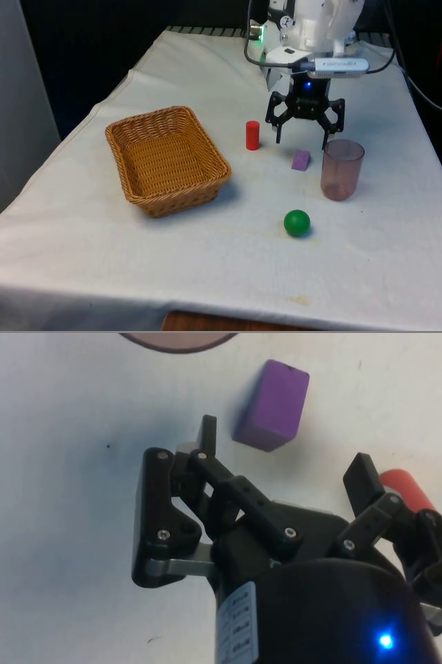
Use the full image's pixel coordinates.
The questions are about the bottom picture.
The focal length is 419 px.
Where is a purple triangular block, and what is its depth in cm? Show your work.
Position in the image: (271, 404)
Edge pixels: (258, 449), (287, 365)
Size in the image = sqrt((287 - 258)^2 + (449 - 365)^2) = 89 px
Actual size: about 5.7 cm
Depth = focal length * actual size / size in the image = 419 * 5.7 / 89 = 26.8 cm
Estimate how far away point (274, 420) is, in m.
0.245
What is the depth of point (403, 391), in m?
0.270
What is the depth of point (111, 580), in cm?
36.7
